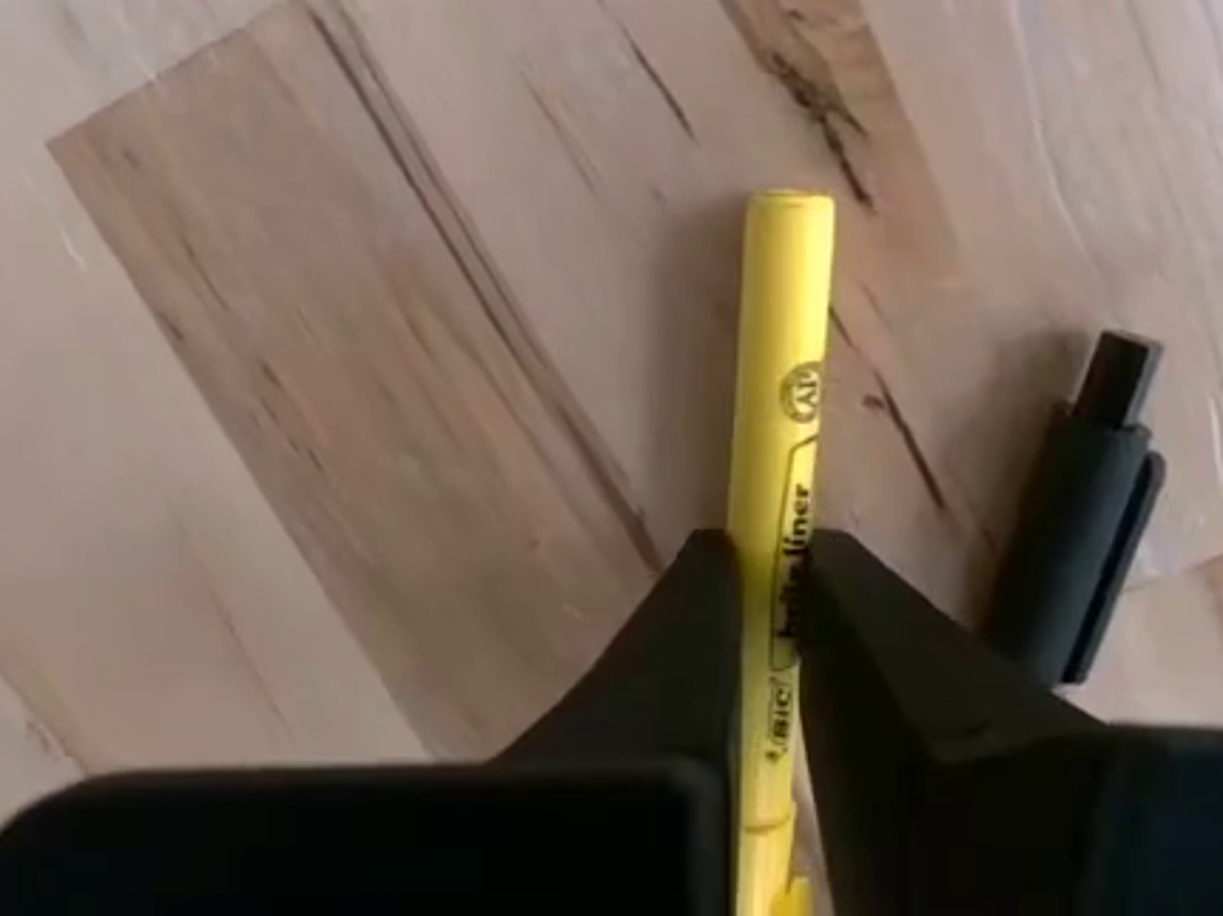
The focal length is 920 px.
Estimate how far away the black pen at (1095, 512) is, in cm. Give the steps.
Physical size ≈ 1.3 cm
Edges: (1029, 486), (1143, 531)
Size in pixels = √((1143 − 1029)² + (531 − 486)²) = 123 px
Depth = focal length × physical size ÷ size in pixels = 920 × 1.3 ÷ 123 = 9.7 cm
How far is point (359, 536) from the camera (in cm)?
11.2
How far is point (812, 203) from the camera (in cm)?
9.0
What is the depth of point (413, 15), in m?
0.093
